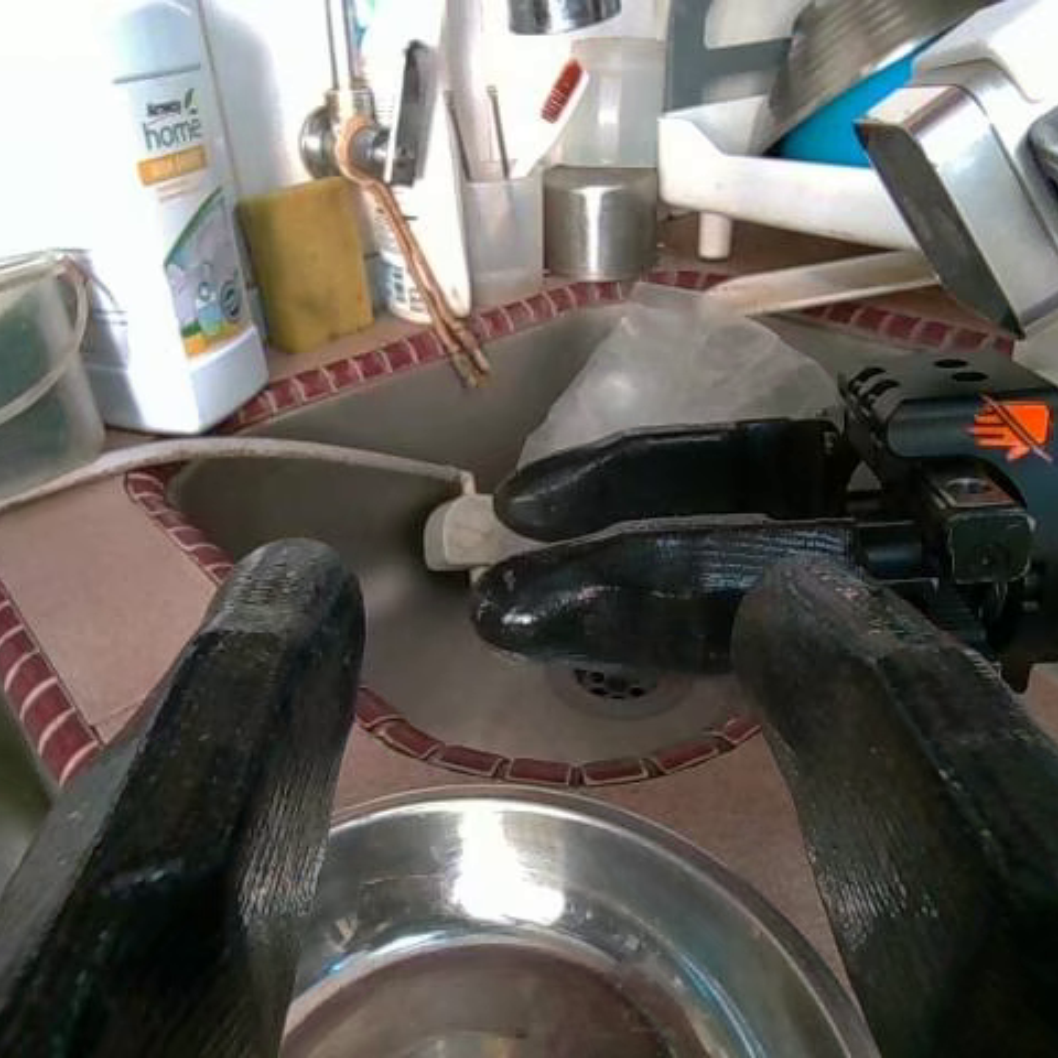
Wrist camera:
How wide does the yellow sponge at column 300, row 230 measure (m)?
=> 0.067 metres
need distance the steel bowl at column 497, row 920 to the yellow sponge at column 300, row 230
Report lengths in m.
=> 0.427 metres
Of the two, the yellow sponge at column 300, row 230 and the steel bowl at column 497, row 920, which one is farther back?
=> the yellow sponge
